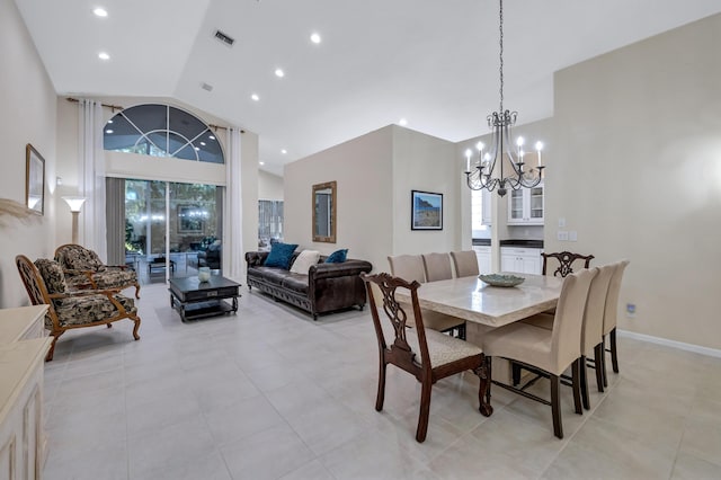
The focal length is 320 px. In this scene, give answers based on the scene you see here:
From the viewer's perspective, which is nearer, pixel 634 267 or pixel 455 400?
pixel 455 400

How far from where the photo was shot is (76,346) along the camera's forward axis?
130 inches

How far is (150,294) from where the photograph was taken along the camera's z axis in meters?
5.90

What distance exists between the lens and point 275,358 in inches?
117

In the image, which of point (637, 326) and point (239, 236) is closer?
point (637, 326)

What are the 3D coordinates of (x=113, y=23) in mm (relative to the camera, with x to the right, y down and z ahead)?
(-3185, -2794, 4133)

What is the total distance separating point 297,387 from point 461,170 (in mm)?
4324

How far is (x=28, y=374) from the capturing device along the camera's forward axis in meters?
1.10

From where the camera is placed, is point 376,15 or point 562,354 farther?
point 376,15

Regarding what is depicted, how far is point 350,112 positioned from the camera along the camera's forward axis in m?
5.67

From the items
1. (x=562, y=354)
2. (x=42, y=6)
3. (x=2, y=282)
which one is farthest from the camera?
(x=42, y=6)

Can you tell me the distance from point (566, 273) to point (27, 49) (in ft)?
22.1

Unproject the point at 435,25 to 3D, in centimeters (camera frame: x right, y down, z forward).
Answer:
(84, -240, 358)

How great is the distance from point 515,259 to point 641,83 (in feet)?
9.99

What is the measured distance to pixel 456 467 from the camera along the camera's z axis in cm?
161

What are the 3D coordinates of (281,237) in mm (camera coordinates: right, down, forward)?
(-2541, -90, 10266)

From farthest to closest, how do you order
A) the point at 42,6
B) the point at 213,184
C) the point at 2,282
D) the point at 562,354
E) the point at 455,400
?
the point at 213,184 > the point at 42,6 > the point at 2,282 > the point at 455,400 > the point at 562,354

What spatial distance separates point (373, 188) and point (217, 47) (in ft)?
10.5

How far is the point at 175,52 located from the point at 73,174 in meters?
3.22

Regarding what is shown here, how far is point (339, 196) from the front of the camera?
5465 mm

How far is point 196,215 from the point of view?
759 cm

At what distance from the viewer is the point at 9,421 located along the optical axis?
3.14ft

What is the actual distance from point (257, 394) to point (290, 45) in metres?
4.37
